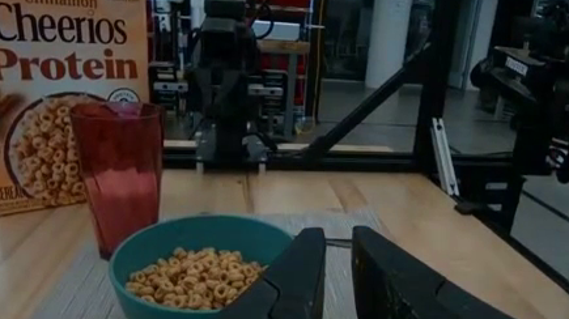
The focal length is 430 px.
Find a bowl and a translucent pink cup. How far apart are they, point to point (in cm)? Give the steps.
Bowl: at (246, 235), depth: about 40.9 cm
Translucent pink cup: at (118, 132), depth: about 39.3 cm
Gap across the image: about 15.3 cm
Depth gap = 40.9 - 39.3 = 1.6 cm
Total distance = sqrt(gap across the image^2 + depth gap^2) = sqrt(15.3^2 + 1.6^2) = 15.4 cm
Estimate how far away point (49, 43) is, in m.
0.509
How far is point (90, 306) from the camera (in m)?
0.383
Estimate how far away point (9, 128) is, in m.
0.512
